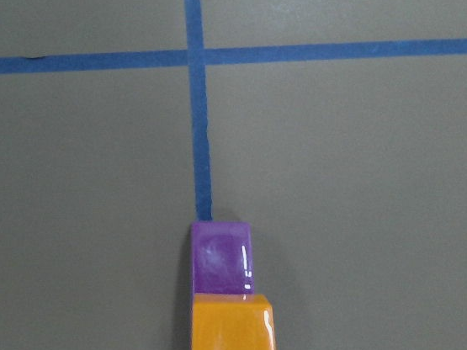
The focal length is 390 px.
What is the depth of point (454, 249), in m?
0.23
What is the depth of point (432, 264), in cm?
22.8
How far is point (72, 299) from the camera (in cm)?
22.0
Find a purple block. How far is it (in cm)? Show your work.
Pixel: (220, 257)
Endpoints: (191, 258), (252, 258)
Apparent size = 252 - 191 = 61 px
True size ~ 3.0 cm
Depth = focal length * true size / apparent size = 390 * 3.0 / 61 = 19.2 cm
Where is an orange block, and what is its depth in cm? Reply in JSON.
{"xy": [233, 342], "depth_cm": 14.8}
